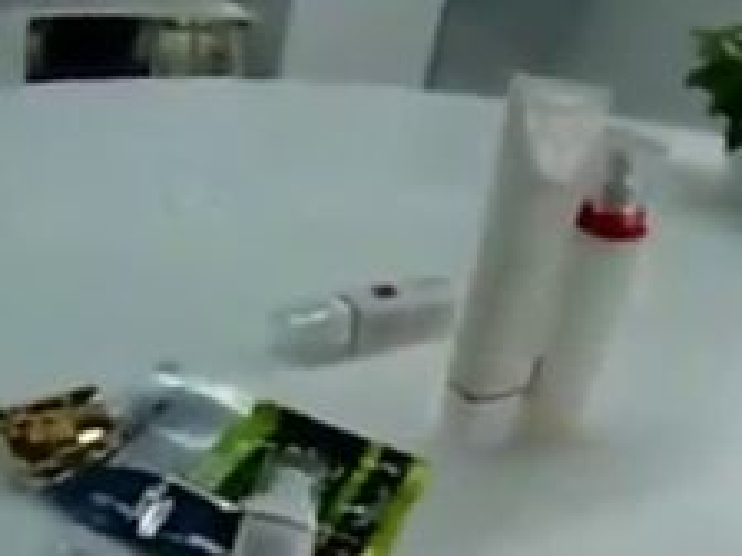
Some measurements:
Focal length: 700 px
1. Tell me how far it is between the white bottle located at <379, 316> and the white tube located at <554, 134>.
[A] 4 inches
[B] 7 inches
[B]
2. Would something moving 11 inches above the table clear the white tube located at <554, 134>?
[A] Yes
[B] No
[A]
